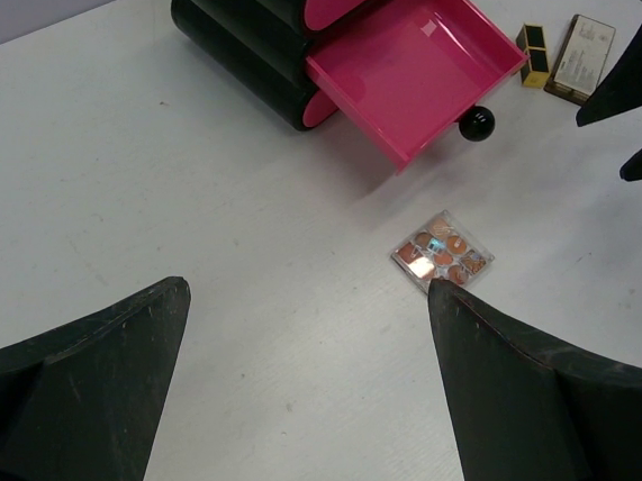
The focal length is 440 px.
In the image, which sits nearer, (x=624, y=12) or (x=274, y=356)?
(x=274, y=356)

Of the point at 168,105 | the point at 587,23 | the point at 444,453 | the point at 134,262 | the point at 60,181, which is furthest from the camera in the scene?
the point at 587,23

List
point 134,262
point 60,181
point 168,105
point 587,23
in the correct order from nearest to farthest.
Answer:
point 134,262, point 60,181, point 168,105, point 587,23

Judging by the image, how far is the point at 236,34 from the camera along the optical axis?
388 millimetres

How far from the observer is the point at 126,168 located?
42.9 centimetres

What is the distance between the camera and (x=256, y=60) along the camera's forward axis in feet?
1.340

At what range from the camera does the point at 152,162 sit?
0.433m

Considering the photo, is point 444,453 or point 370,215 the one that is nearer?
point 444,453

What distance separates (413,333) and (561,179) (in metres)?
0.231

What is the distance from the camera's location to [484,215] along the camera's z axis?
42.9 cm

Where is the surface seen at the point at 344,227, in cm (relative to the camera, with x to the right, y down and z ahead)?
(2.2, -1.2, 41.6)

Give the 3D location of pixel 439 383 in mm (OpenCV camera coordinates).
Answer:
(98, 119, 364)

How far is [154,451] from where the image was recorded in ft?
1.098

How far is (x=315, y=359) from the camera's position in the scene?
1.205ft

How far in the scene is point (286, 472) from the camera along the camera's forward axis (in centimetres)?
33.4

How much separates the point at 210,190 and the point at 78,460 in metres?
0.355

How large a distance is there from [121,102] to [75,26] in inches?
4.97

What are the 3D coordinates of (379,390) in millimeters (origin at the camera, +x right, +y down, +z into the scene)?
(48, 123, 360)

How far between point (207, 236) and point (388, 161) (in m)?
0.193

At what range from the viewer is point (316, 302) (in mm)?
386

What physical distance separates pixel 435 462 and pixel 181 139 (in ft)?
1.222

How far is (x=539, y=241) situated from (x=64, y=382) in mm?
426

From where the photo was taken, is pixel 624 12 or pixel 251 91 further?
pixel 624 12
